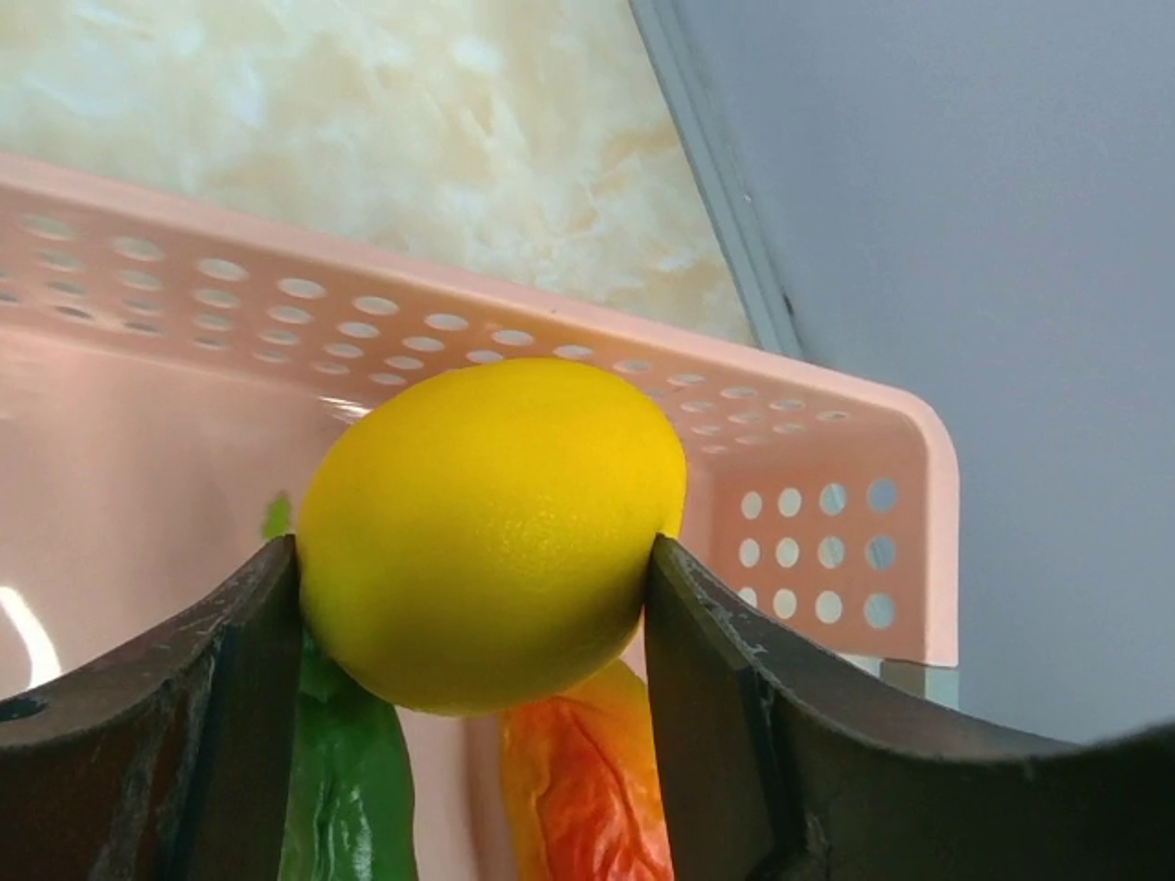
What's the minimum gripper opening that fits around the lemon?
Close to 6.4 centimeters.

how far is the pink basket at pixel (57, 358) from the green pepper at pixel (349, 843) in real life
That's roughly 14.2 centimeters.

Which is the far one, the lemon or the pink basket?
Probably the pink basket.

The green pepper is how far from the camera?
It's 12.7 centimeters away.

